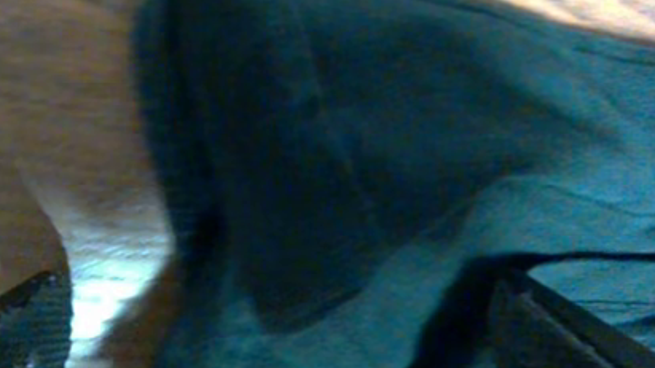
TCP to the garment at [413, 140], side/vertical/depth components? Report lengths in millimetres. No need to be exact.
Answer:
Right 29 millimetres; up 22 millimetres; forward 19 millimetres.
